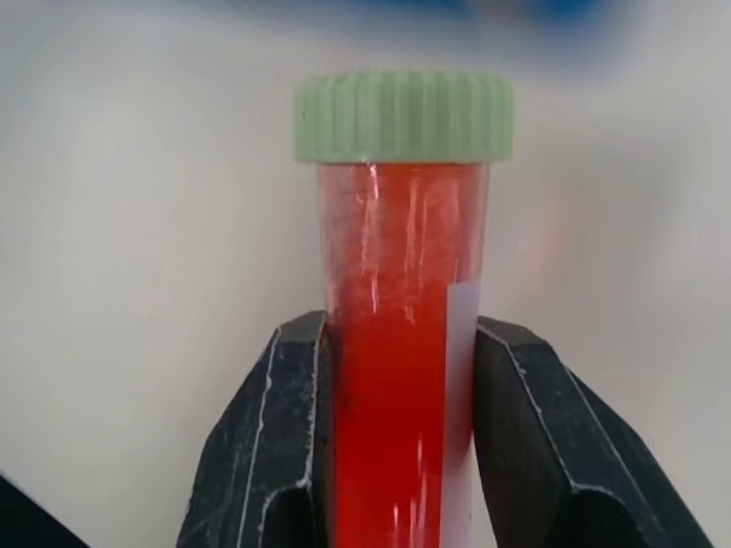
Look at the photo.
the red tube at x=403, y=341 depth (from camera): 8.4 cm
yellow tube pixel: not in frame
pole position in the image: not in the image
